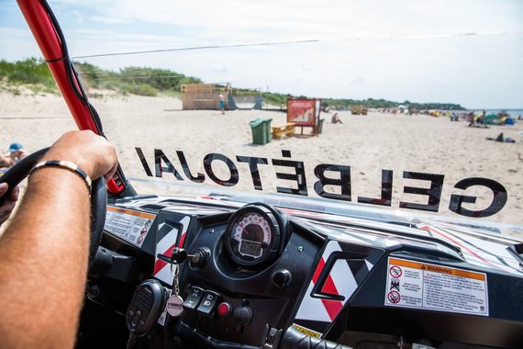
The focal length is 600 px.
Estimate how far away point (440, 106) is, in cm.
103.8
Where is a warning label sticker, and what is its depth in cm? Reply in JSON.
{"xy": [435, 287], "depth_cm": 92.4}
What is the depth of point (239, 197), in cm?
129.2
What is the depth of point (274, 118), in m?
1.196
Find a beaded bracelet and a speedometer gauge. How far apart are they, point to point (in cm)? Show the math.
Beaded bracelet: pixel (66, 167), depth ≈ 63.0 cm
Speedometer gauge: pixel (254, 234), depth ≈ 105.4 cm
Offset in the image plane ≈ 22.4 cm
Depth offset = 105.4 - 63.0 = 42.4 cm
Distance = √(offset in the image plane² + depth offset²) = √(22.4² + 42.4²) = 48.0 cm
